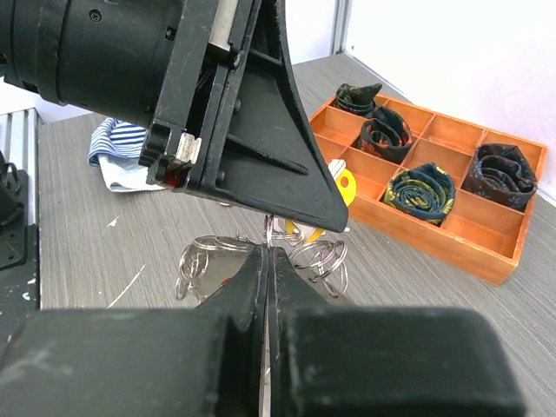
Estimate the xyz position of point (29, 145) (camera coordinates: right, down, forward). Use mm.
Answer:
(-445, -122, 617)

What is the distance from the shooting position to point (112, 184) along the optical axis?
50.4 centimetres

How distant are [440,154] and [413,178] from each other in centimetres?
9.1

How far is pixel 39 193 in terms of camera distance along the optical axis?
1.764 ft

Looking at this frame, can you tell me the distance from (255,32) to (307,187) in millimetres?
70

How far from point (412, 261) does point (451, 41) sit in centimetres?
43.1

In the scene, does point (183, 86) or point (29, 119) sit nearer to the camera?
point (183, 86)

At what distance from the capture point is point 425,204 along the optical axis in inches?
18.06

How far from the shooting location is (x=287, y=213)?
0.15 meters

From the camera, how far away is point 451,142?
1.945 feet

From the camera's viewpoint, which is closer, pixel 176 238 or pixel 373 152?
pixel 176 238

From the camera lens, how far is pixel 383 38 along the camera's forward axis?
2.474 feet

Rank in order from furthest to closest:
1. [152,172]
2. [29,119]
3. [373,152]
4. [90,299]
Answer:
[29,119] → [373,152] → [90,299] → [152,172]

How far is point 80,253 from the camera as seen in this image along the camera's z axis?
1.511 ft

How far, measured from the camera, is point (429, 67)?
669 mm

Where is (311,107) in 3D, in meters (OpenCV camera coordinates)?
(0.077, -0.213, 0.692)

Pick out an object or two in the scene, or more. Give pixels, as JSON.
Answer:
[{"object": "keyring", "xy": [322, 261]}]

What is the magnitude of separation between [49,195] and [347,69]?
668 mm
